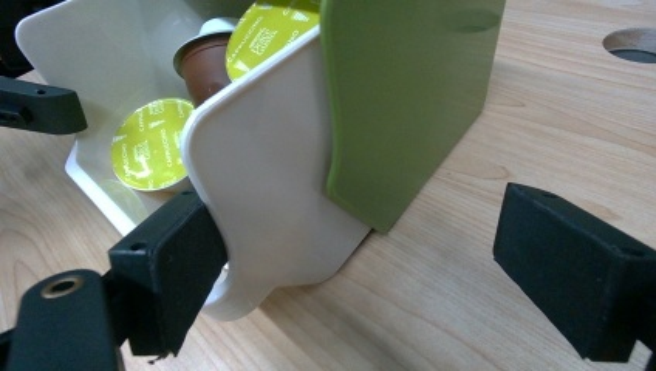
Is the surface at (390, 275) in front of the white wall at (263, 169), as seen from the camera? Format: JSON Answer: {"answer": false}
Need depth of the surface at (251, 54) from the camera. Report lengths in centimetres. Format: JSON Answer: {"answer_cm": 11.3}
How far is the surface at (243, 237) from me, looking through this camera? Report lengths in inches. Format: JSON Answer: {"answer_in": 3.4}
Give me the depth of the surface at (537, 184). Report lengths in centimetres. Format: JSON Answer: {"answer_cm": 18.1}
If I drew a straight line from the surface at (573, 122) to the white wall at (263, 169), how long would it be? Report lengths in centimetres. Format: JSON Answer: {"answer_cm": 21.1}
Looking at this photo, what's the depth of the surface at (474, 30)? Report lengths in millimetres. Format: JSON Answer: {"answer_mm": 156}
